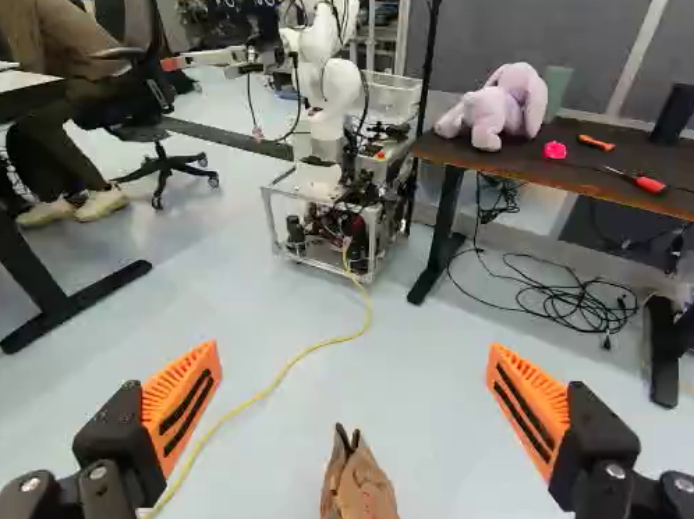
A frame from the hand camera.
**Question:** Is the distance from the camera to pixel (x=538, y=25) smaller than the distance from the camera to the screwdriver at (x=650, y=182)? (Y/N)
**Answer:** N

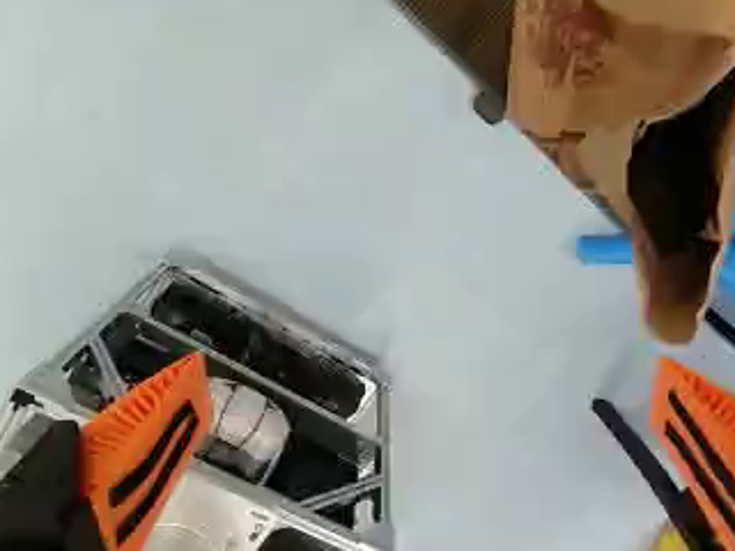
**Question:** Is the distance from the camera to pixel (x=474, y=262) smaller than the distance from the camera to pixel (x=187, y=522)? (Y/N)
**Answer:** N

